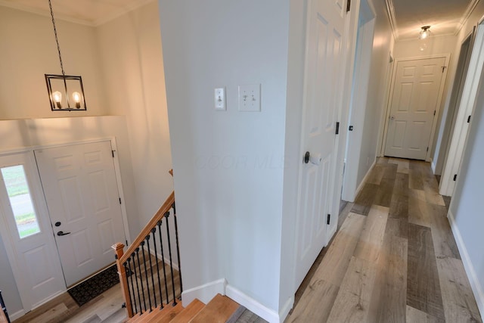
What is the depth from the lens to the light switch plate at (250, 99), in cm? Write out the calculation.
Edge pixels: (249, 84), (249, 111)
Real span parallel to the image plane ≈ 12.3 cm
Span in pixels = 111 − 84 = 27 px
Focal length ≈ 220 px
Depth = focal length × real span ÷ span in pixels = 220 × 12.3 ÷ 27 = 100.2 cm
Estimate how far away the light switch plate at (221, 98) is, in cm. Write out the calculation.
Edge pixels: (219, 87), (220, 110)
Real span parallel to the image plane ≈ 11.2 cm
Span in pixels = √((220 − 219)² + (110 − 87)²) = 23 px
Depth = focal length × real span ÷ span in pixels = 220 × 11.2 ÷ 23 = 107.1 cm
